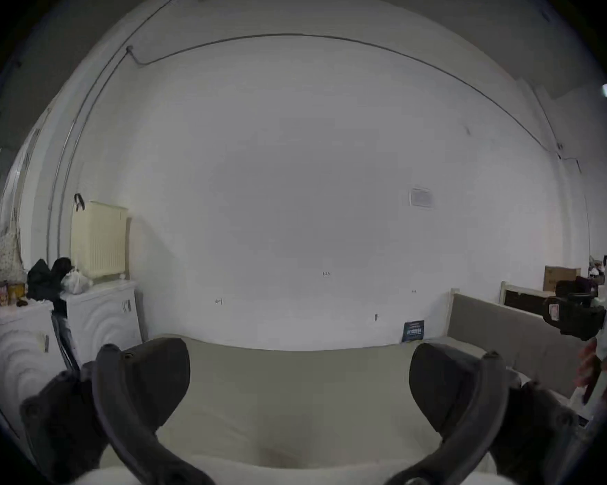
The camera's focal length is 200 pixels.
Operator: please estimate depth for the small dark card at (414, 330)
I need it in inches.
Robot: 44.5
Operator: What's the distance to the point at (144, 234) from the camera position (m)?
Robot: 1.077
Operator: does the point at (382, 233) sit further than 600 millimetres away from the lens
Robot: yes
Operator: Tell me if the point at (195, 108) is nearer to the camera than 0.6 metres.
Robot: no
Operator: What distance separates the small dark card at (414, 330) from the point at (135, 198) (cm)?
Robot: 223.8
